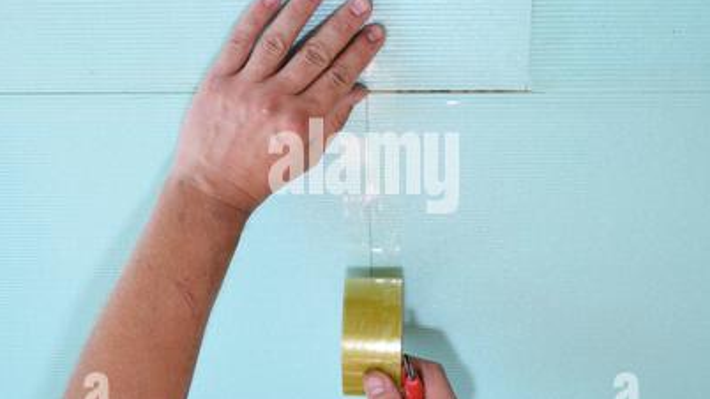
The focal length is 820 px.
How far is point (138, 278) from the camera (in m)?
0.613
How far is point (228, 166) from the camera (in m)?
0.628
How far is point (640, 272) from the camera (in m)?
0.690
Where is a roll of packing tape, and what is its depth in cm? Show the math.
Location: (371, 331)
Edge pixels: (361, 394), (377, 278)
Span in the image = √((377 − 361)² + (394 − 278)²) = 117 px
Physical span ≈ 9.3 cm
Depth = focal length × physical span ÷ span in the image = 820 × 9.3 ÷ 117 = 65.2 cm
